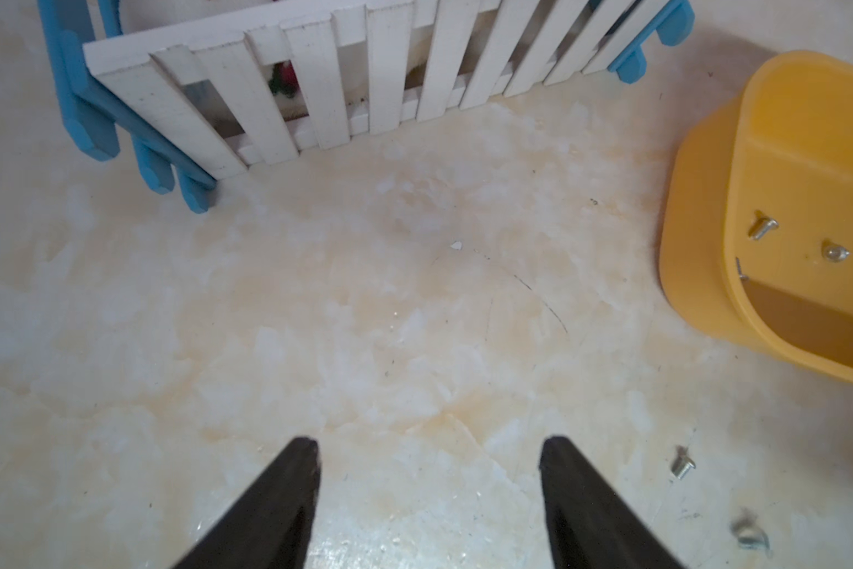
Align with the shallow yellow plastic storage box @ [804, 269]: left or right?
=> Right.
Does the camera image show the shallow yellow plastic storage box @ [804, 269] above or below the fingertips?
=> Above.
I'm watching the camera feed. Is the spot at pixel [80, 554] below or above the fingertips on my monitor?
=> Below.
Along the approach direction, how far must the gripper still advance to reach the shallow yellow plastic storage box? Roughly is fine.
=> 6 inches.
